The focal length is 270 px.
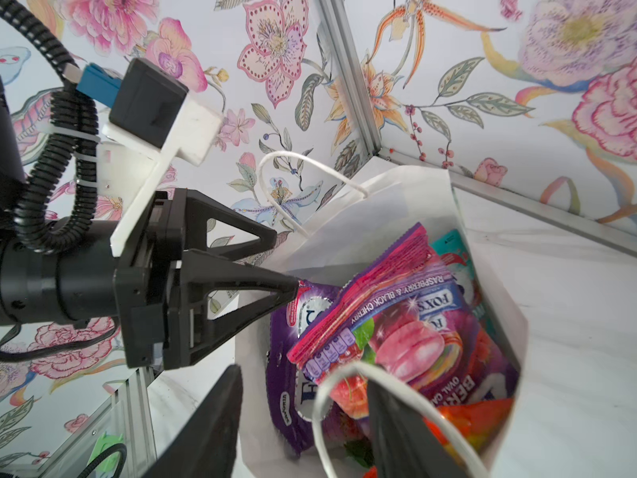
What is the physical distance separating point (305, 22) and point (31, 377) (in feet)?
2.596

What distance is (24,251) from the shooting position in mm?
132

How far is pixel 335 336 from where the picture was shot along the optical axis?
0.206 meters

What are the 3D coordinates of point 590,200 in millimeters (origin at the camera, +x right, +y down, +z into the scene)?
(389, -53, 409)

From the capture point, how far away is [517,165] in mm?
455

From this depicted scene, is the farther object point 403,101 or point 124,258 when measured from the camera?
point 403,101

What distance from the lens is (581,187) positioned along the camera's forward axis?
1.333 ft

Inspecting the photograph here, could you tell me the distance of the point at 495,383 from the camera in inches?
8.19

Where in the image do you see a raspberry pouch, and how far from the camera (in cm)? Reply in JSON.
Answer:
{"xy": [396, 327], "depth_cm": 20.7}

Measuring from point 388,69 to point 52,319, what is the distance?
572 millimetres

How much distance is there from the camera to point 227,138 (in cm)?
48.6

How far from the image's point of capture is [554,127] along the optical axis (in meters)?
0.376

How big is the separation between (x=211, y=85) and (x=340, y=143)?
1.059 feet

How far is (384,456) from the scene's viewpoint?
3.21 inches

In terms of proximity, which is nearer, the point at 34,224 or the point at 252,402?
the point at 34,224

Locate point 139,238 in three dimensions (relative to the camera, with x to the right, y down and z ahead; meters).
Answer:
(-0.102, 0.000, 0.146)

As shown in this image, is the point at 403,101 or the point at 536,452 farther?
the point at 403,101

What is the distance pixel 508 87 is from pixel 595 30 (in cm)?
9.8

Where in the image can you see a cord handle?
[317,417]
